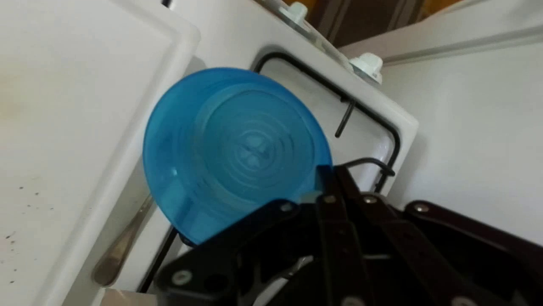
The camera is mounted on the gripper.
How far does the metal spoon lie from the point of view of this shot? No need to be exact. Close to 32 cm.
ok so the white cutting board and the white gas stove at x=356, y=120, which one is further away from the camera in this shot the white gas stove
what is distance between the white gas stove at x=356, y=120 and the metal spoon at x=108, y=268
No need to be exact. About 34 cm.
